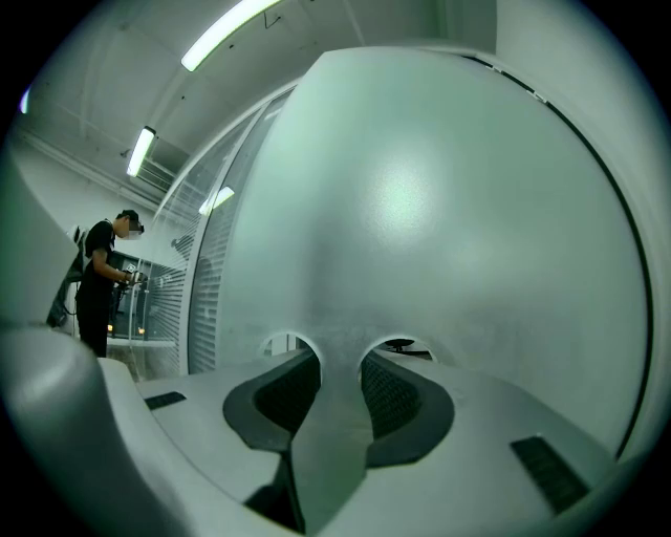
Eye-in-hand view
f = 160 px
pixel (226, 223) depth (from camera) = 16.0 inches
